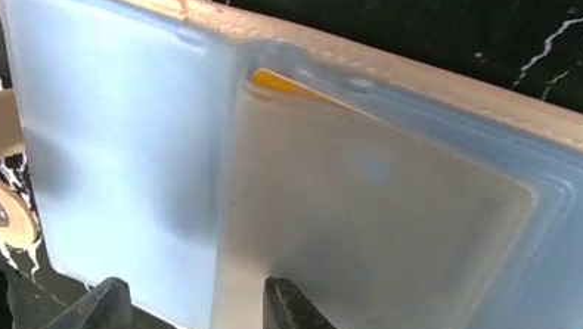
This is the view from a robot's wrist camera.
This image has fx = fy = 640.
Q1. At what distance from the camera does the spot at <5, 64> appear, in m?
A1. The spot at <5, 64> sits about 0.176 meters away.

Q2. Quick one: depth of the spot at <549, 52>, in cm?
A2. Somewhere near 10.2 centimeters.

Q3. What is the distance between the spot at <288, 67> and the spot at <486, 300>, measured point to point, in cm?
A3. 5.6 centimeters

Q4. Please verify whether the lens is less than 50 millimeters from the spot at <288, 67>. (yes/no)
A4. no

